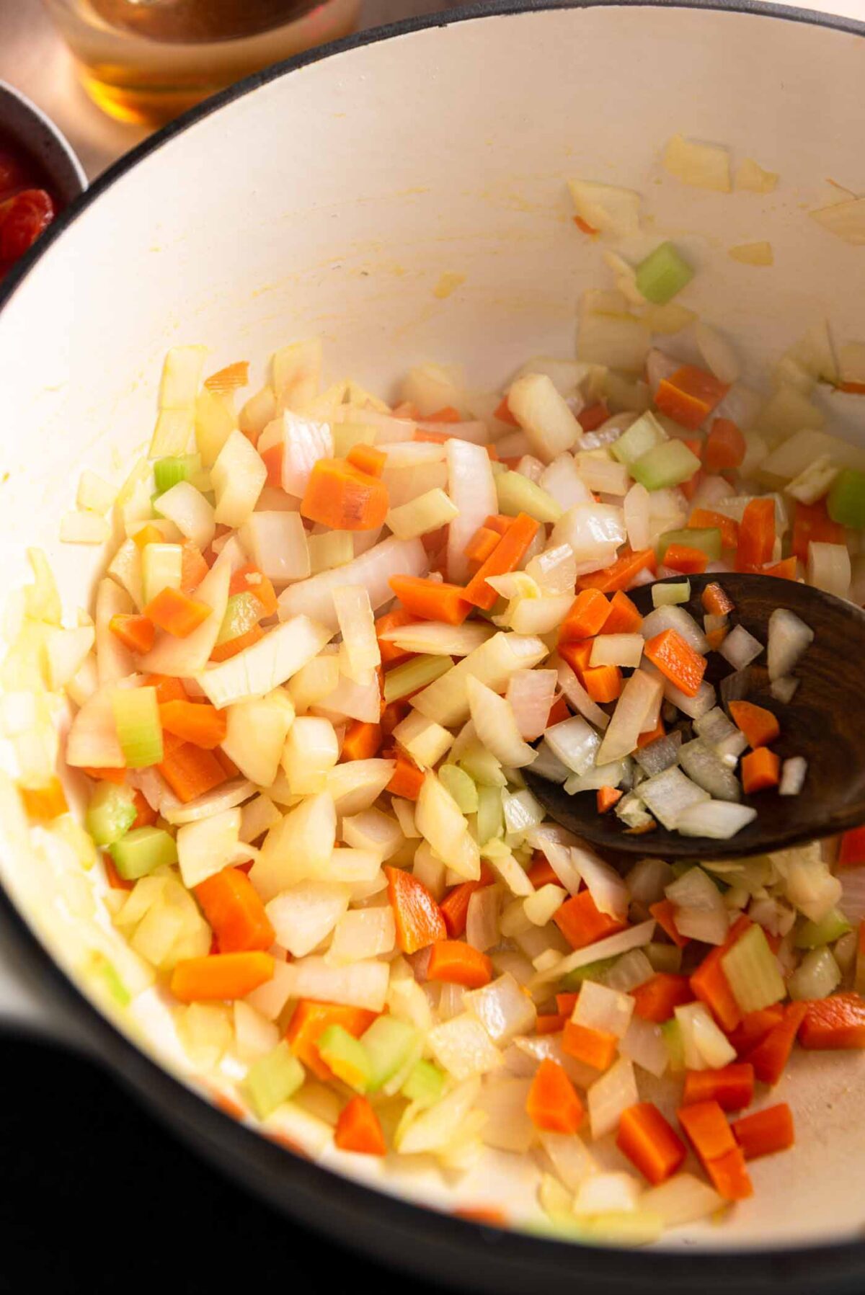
> Guess how far the chopped celery seen at column 754, row 971 is from the lens. Use centimetres. Digits only.
26.4
> how wide would u say the chopped celery seen at column 754, row 971 is
Use centimetres. Digits only.
0.8
